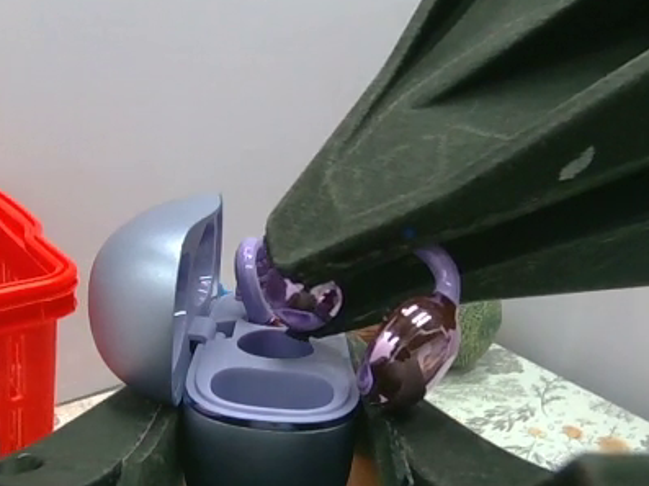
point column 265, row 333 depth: 0.111 metres
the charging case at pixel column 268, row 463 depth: 0.087 metres
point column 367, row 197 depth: 0.096 metres
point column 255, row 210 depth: 0.763 metres
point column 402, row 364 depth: 0.094 metres
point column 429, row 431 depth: 0.088 metres
